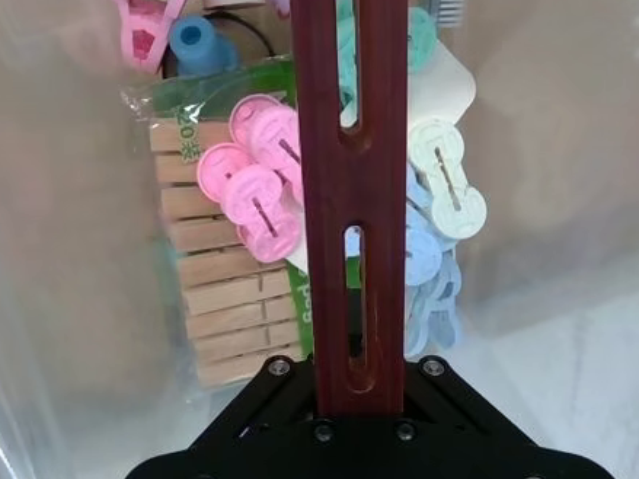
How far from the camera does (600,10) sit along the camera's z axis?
1.069 ft

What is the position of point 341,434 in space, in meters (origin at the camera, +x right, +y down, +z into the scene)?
(0.005, 0.041, 0.121)

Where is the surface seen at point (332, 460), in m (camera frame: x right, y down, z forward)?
(0.003, 0.045, 0.115)

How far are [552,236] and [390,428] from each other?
0.944ft

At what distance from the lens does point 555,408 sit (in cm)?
38.5

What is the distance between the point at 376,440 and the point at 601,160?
0.304m

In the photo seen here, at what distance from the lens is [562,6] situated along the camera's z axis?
1.063 feet

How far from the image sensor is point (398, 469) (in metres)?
0.113

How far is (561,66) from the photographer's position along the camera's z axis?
1.102 feet

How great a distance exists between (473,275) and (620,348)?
0.356 feet

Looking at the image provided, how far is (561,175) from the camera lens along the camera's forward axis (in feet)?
1.182

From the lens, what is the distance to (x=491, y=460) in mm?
115

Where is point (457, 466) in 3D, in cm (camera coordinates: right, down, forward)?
(2.7, 4.5, 11.3)

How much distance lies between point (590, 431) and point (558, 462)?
316mm

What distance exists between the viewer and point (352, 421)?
12.5cm

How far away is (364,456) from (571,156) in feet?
0.976

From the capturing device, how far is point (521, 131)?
1.144 ft

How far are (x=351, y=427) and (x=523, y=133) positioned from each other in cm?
27.6
